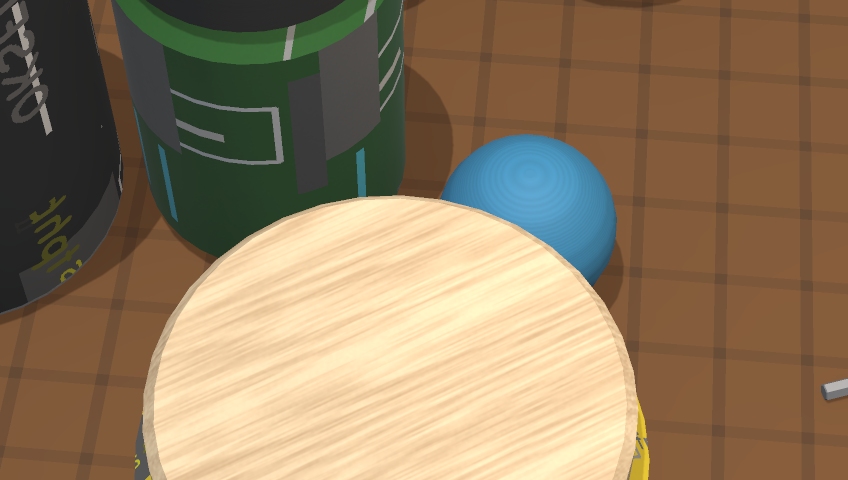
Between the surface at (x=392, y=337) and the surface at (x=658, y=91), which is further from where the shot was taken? Looks like the surface at (x=658, y=91).
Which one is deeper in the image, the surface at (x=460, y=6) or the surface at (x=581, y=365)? The surface at (x=460, y=6), it's more distant.
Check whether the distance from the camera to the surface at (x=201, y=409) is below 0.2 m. no
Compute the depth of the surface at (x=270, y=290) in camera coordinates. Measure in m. The surface at (x=270, y=290) sits about 0.336 m away.
